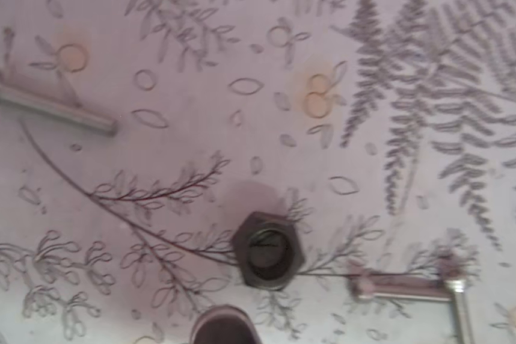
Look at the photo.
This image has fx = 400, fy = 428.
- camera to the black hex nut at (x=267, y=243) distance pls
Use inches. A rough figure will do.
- Its depth is about 5 in.
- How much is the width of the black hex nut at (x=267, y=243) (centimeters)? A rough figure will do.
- 2 cm or so.
